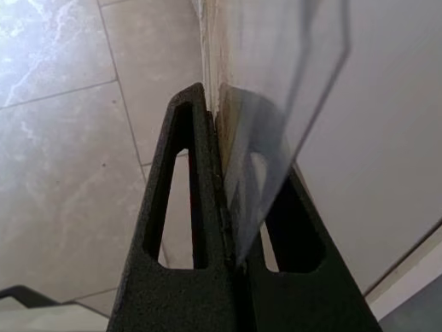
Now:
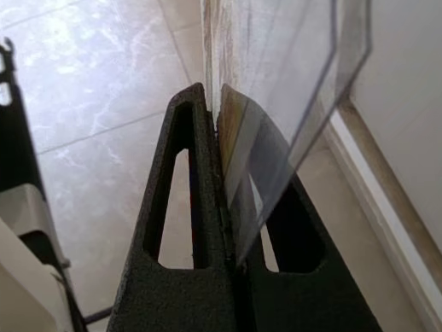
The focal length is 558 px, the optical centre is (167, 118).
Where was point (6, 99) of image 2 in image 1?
out of view
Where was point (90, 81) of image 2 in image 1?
[10, 49]
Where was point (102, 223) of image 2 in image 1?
[8, 199]
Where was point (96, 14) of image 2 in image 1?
out of view
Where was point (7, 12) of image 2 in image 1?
out of view
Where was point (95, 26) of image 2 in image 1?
out of view
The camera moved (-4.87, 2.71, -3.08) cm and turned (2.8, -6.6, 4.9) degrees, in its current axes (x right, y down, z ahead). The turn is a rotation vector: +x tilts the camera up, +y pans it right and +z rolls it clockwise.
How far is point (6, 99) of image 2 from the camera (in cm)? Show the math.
Same point in image 1: out of view, so can't triangulate
Estimated depth ≈ 62.8 cm
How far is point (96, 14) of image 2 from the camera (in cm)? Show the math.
Same point in image 1: out of view, so can't triangulate
Estimated depth ≈ 193.6 cm
